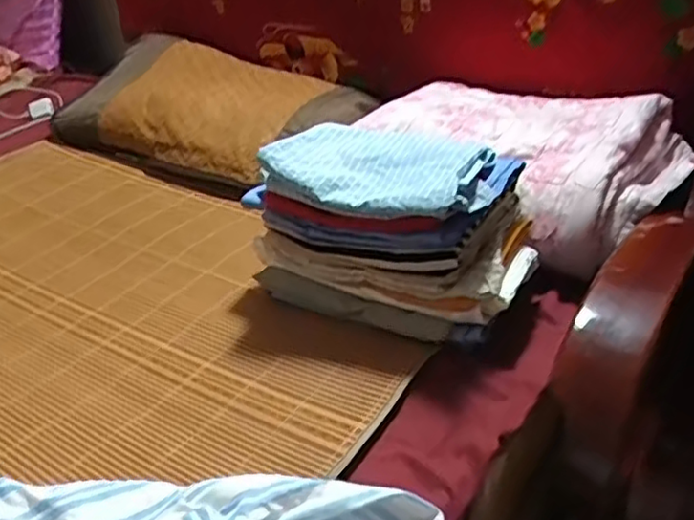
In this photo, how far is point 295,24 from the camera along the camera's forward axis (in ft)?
4.271

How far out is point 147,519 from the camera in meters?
0.531

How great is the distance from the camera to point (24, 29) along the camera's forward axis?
63.24 inches

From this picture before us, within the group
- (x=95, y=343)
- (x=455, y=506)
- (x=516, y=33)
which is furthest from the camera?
(x=516, y=33)

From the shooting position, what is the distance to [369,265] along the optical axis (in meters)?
0.741

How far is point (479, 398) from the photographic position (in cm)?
67.0

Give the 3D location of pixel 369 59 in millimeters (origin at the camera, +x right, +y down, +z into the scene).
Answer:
(43, -383, 1284)

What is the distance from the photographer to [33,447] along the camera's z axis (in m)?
0.665

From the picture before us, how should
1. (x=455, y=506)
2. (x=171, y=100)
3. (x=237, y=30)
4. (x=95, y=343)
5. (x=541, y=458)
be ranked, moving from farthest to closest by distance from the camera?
(x=237, y=30) > (x=171, y=100) > (x=95, y=343) > (x=541, y=458) > (x=455, y=506)

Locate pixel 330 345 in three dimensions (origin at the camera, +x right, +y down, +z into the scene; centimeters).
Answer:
(-1.8, 9.3, 72.8)

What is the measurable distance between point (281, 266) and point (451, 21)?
58.0 centimetres

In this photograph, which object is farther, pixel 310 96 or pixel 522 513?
pixel 310 96

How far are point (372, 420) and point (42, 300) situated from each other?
1.642 ft

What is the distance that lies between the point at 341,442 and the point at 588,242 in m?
0.392

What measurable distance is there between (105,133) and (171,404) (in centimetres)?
71.1

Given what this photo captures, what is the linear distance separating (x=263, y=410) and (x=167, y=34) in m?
1.079

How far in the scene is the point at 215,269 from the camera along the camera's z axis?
0.942 metres

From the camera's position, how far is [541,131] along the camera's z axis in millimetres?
946

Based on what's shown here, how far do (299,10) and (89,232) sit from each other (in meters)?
0.595

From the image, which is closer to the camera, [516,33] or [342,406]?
[342,406]

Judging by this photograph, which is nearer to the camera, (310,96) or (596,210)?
(596,210)

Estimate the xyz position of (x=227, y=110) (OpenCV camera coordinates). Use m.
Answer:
(-0.212, -0.265, 1.188)

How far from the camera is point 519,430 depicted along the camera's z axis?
2.116 feet
